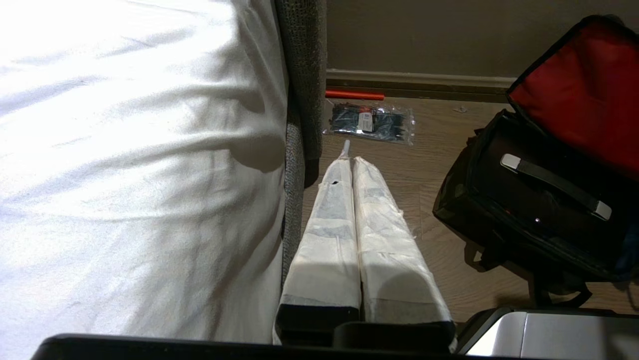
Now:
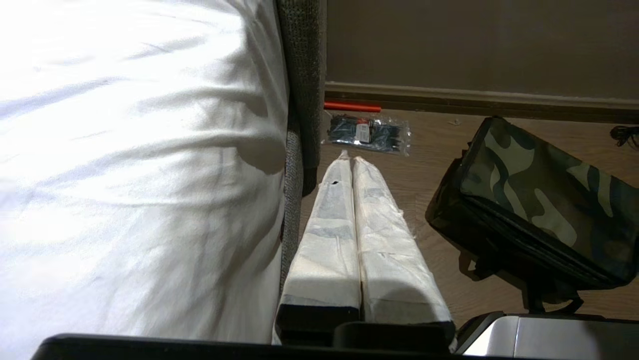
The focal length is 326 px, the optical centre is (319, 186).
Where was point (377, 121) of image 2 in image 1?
[380, 109]
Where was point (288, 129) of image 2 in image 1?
[288, 121]
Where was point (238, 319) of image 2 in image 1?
[235, 330]
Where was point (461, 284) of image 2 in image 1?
[466, 275]
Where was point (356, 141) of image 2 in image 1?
[359, 130]
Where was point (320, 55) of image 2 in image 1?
[320, 44]
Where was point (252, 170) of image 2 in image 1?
[248, 171]
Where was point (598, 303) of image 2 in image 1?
[607, 294]
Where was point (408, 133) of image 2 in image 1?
[412, 121]
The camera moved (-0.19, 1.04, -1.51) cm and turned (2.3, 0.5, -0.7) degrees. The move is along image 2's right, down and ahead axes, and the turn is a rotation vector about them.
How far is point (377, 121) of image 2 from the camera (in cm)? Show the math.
Match in image 1: (380, 109)
Lens distortion: small
Without the rotation = (380, 109) rotated by (-2.3, -0.5, 0.7) degrees = (377, 124)
Parallax in y = 124 - 121 = 3 px, too small to triangulate
Depth ≈ 84.1 cm
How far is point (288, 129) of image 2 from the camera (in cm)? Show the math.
Match in image 1: (288, 121)
Lens distortion: small
Without the rotation = (288, 121) rotated by (-2.3, -0.5, 0.7) degrees = (286, 134)
Parallax in y = 134 - 129 = 5 px, too small to triangulate
Depth ≈ 45.9 cm
